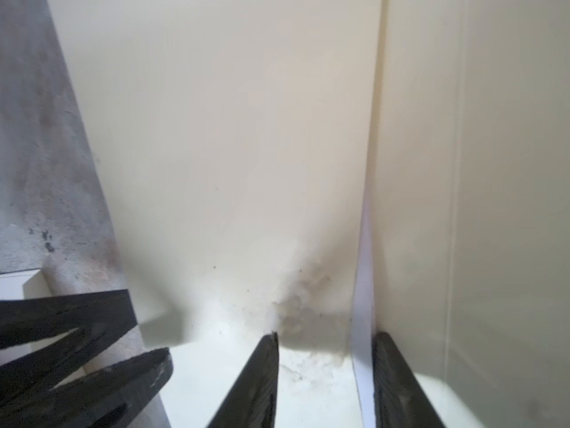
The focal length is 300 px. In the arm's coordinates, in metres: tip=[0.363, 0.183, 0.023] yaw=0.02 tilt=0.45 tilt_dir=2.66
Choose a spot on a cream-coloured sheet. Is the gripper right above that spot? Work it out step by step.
Cream-coloured sheet: at (567, 295)
Spot straight below the gripper: (320, 342)
Offset right in the picture: about 0.062 m
Offset up in the picture: about 0.030 m
Picture right, in the arm's axes = (cos(yaw), sin(yaw)) = (cos(0.02), sin(0.02)) = (1.000, 0.020)
Picture up, in the arm's axes = (-sin(yaw), cos(yaw)) = (-0.020, 1.000)
Move = offset right * picture right + offset up * picture up = 0.062 * (1.000, 0.020) + 0.030 * (-0.020, 1.000) = (0.061, 0.031) m
Target = tip + move = (0.363, 0.183) + (0.061, 0.031) = (0.424, 0.214) m
Length of the move = sqrt(0.061^2 + 0.031^2) = 0.068 m
Lined up (within 0.02 m)? 0.068 >= 0.02, so no
